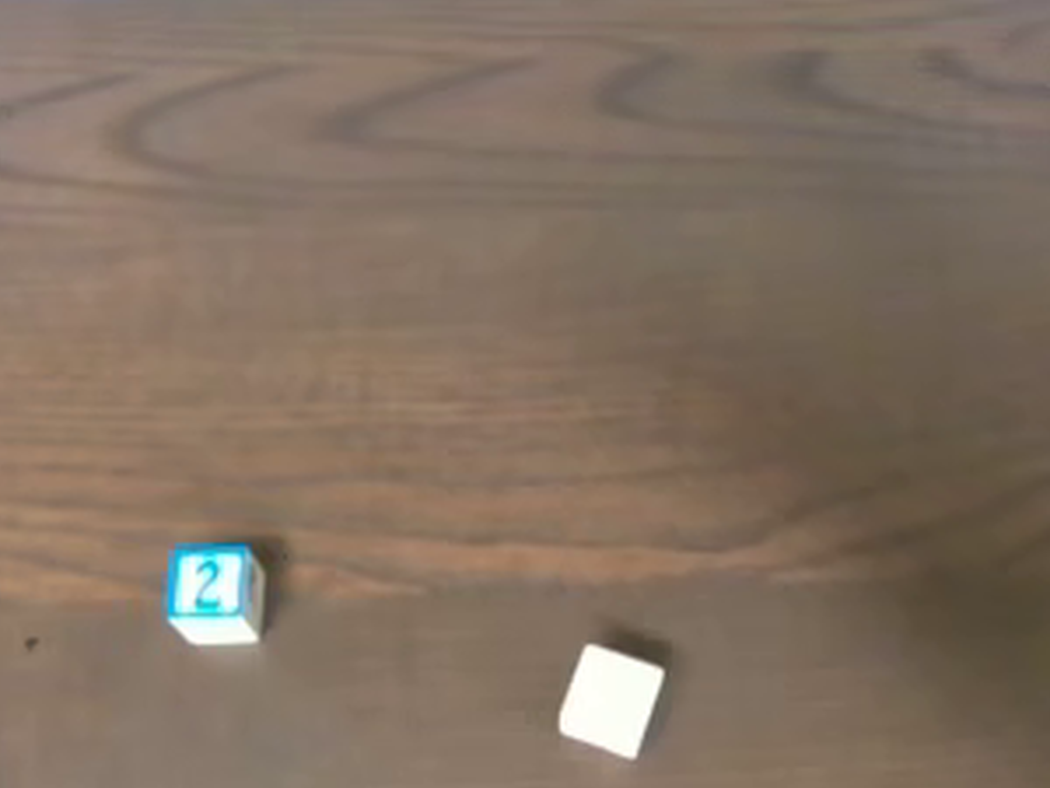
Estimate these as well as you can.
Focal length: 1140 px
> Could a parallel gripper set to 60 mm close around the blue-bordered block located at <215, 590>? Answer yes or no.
Yes.
